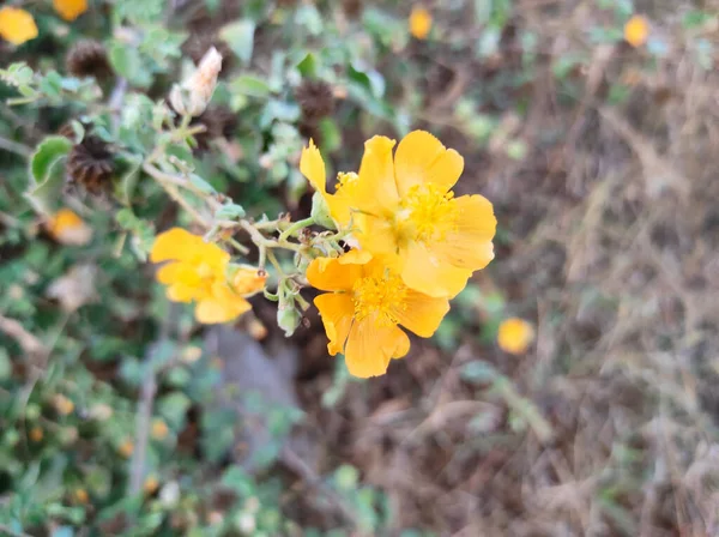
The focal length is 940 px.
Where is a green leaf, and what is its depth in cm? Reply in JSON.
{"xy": [48, 173], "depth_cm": 20.6}
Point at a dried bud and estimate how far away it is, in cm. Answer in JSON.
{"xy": [198, 86], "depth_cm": 19.5}
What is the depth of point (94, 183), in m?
0.20
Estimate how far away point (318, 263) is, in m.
0.17
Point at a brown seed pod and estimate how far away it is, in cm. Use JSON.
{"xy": [90, 164], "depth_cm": 20.2}
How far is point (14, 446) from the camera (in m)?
0.26
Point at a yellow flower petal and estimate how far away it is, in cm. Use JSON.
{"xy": [376, 178], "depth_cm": 18.2}
